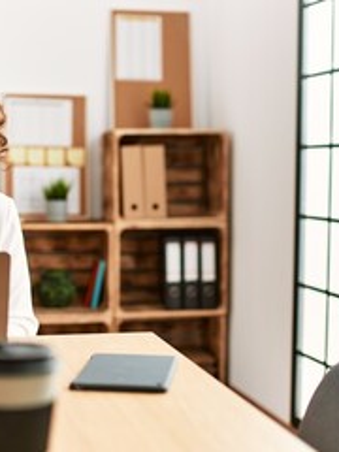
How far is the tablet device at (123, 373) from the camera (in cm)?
167.0
